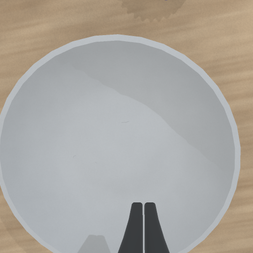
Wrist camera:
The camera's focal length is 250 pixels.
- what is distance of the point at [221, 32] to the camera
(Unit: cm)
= 15.5
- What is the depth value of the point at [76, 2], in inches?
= 6.2
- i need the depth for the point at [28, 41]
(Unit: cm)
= 16.4
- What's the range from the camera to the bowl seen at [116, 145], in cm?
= 16.8
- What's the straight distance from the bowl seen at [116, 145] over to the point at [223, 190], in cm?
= 7.1
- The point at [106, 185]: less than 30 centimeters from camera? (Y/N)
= Y
